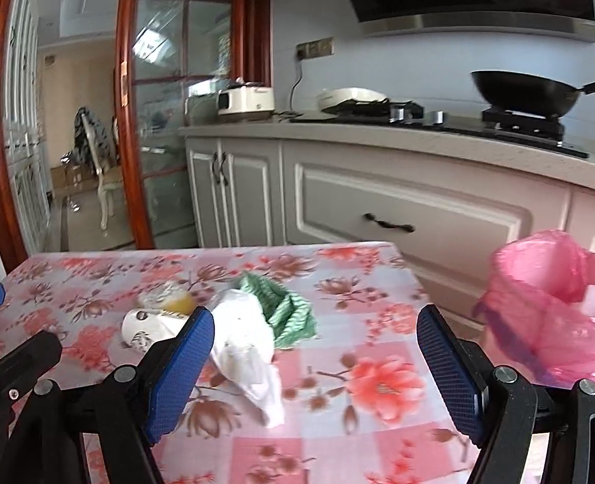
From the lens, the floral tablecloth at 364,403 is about 249 mm away.
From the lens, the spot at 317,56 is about 1353 mm away.
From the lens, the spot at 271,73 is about 1637 mm away.
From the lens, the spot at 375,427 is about 222 mm away.
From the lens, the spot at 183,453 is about 200 mm away.
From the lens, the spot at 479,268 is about 539 mm away.
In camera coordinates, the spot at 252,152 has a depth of 992 mm.
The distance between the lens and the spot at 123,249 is 2130 mm.
